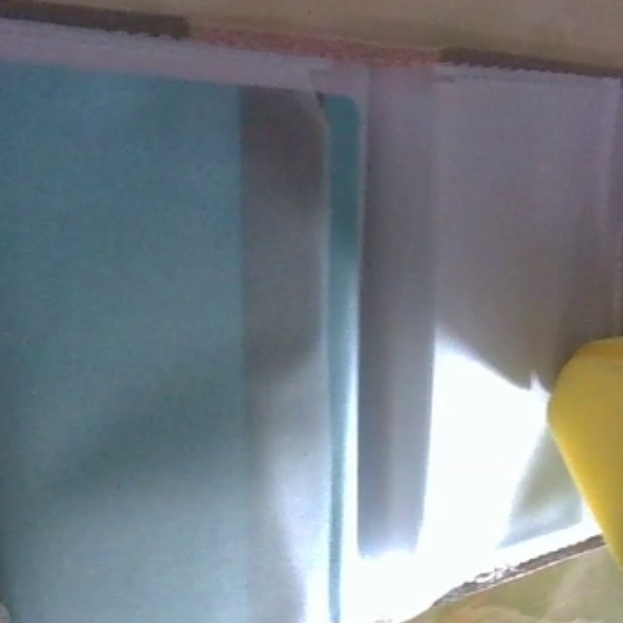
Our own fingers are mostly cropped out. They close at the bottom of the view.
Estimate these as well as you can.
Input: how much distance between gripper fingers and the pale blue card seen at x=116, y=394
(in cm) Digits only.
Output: 4.3
